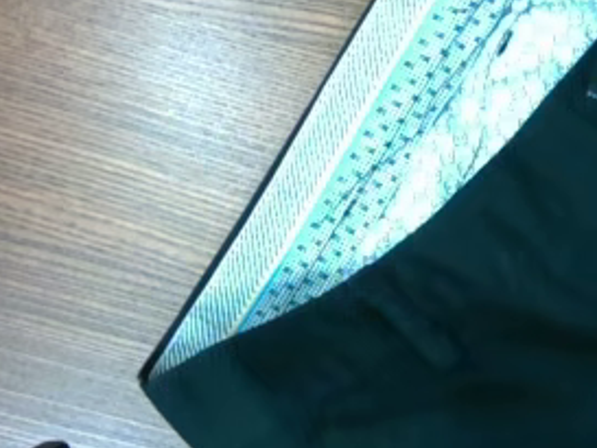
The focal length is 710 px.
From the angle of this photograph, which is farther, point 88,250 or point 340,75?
point 88,250

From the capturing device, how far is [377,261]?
274mm

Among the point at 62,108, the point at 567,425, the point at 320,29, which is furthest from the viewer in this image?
the point at 62,108

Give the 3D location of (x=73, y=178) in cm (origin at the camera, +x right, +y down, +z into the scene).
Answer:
(-8.9, -1.8, 30.4)

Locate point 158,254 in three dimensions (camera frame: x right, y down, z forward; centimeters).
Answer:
(-5.4, 1.2, 29.7)

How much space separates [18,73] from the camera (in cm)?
30.7

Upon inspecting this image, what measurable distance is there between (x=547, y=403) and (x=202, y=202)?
15.6 cm

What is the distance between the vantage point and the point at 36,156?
0.307 metres

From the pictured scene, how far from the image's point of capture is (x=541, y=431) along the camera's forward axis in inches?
10.17

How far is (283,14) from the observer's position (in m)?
0.281

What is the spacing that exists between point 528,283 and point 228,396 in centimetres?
12.0

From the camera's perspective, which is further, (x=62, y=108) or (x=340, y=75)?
(x=62, y=108)

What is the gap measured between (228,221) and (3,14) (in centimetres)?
12.4

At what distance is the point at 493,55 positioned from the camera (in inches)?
10.23

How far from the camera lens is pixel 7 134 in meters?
0.310

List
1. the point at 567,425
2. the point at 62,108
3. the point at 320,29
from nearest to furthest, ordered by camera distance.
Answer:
the point at 567,425, the point at 320,29, the point at 62,108

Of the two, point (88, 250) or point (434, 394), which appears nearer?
point (434, 394)

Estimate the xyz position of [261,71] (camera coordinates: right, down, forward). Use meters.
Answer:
(-0.013, -0.060, 0.284)

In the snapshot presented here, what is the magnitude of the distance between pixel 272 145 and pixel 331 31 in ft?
0.163

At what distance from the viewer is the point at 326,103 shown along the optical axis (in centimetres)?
27.4

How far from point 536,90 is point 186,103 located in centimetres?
13.7

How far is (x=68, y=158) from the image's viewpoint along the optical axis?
0.304 meters

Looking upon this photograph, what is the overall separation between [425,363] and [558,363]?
5.1 cm
